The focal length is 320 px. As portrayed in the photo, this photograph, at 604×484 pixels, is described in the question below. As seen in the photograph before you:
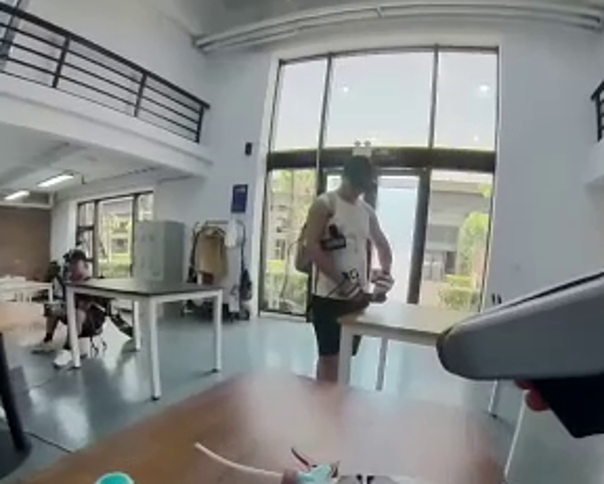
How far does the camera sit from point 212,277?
188.35 inches

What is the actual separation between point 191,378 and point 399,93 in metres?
4.396

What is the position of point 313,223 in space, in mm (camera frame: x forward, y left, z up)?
(1821, -63, 108)

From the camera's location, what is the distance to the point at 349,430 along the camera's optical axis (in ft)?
1.569

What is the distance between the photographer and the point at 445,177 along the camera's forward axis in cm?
402.9

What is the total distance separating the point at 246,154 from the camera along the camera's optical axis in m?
5.012

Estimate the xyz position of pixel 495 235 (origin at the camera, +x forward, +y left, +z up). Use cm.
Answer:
(344.0, -231.7, 16.8)

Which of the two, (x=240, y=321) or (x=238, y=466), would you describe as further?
(x=240, y=321)

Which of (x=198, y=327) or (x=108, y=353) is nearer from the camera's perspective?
(x=108, y=353)

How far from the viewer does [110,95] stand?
3868 mm

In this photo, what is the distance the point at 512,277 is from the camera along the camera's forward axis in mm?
3292

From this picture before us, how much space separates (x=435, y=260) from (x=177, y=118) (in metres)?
4.378

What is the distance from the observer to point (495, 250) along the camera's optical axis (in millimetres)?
3418

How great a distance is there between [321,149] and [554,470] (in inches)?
183.16

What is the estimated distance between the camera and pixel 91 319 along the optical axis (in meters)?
2.801

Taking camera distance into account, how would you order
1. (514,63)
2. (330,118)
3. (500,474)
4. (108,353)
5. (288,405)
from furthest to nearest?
(330,118)
(514,63)
(108,353)
(288,405)
(500,474)

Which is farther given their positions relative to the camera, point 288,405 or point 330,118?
point 330,118

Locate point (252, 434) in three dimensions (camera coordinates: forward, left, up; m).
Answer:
(0.458, 0.092, -0.308)

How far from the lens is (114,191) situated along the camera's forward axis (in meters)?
6.014

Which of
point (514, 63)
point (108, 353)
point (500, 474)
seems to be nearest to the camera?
point (500, 474)

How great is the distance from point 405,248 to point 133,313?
3.375 m

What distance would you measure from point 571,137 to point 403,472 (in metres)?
4.494

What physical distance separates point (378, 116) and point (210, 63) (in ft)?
10.219
